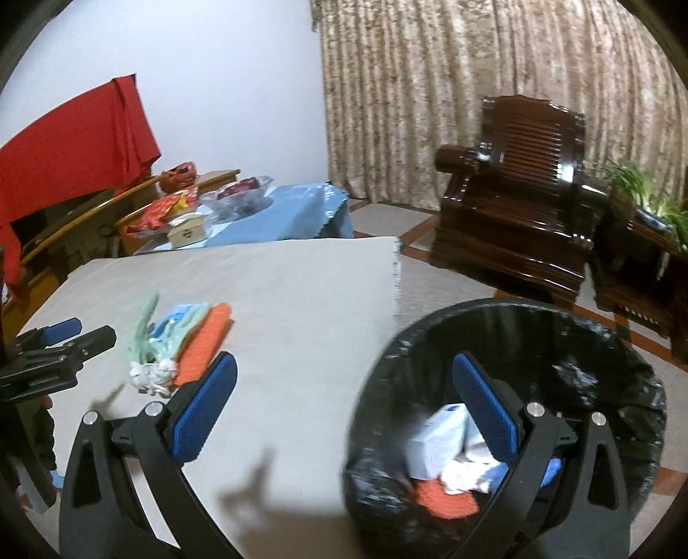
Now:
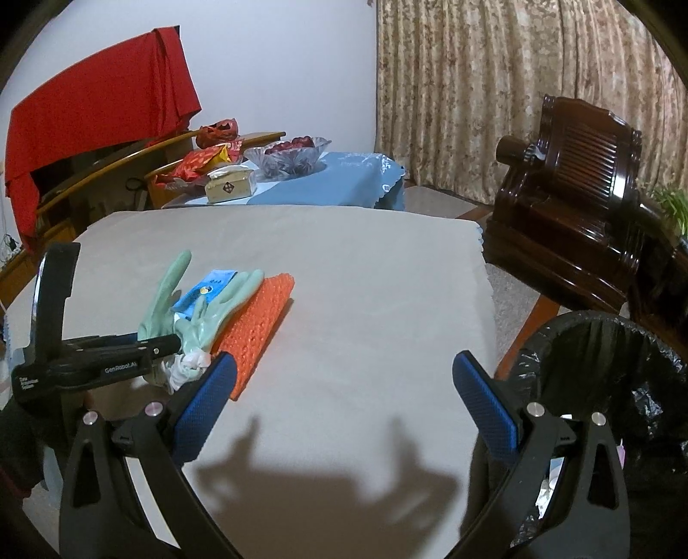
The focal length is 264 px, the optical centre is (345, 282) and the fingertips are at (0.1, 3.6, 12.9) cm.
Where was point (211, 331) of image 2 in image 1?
[176, 346]
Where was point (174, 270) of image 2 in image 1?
[147, 306]
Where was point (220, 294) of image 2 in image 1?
[181, 321]
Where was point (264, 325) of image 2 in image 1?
[211, 340]
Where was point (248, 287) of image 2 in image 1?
[199, 314]
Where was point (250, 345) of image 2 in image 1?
[202, 354]
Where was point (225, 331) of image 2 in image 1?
[186, 346]
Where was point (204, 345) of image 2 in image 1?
[172, 356]
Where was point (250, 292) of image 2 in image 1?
[200, 318]
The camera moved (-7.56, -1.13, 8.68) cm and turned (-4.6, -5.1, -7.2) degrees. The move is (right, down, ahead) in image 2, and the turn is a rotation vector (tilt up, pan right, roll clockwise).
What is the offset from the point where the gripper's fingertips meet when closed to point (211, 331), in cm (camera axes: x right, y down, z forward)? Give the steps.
Match in image 1: (176, 346)
Lens distortion: too large to triangulate
Depth: about 20.5 cm
Right of the camera: about -11.6 cm
Down from the camera: about 4.3 cm
From the fingertips = (right, down, depth) - fingertips = (-11.6, 4.3, 20.5) - (0.1, 3.6, 12.9) = (-11.7, 0.7, 7.6) cm
Between the fingers? no
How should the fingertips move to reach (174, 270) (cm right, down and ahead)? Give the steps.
Match in image 1: (147, 306)
Lens distortion: too large to triangulate
Depth: about 22.8 cm
Right of the camera: about -17.4 cm
Down from the camera: about -1.2 cm
From the fingertips = (right, down, depth) - fingertips = (-17.4, -1.2, 22.8) - (0.1, 3.6, 12.9) = (-17.5, -4.8, 9.9) cm
Between the fingers? no
